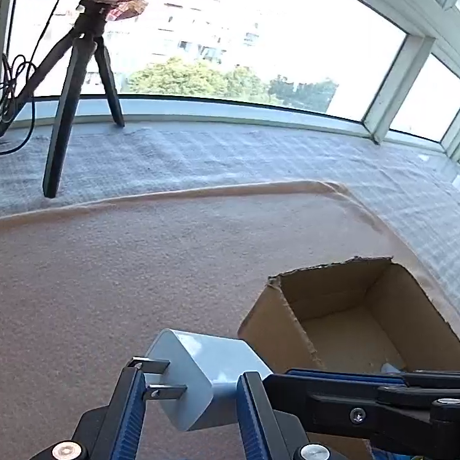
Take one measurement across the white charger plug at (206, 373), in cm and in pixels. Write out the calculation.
True size ~ 3.3 cm
Edge pixels: (198, 430), (213, 336)
Size in the image = sqrt((213 - 198)**2 + (430 - 336)**2) = 95 px
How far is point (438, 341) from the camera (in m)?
0.288
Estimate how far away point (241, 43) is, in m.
0.541
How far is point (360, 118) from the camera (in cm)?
85.8
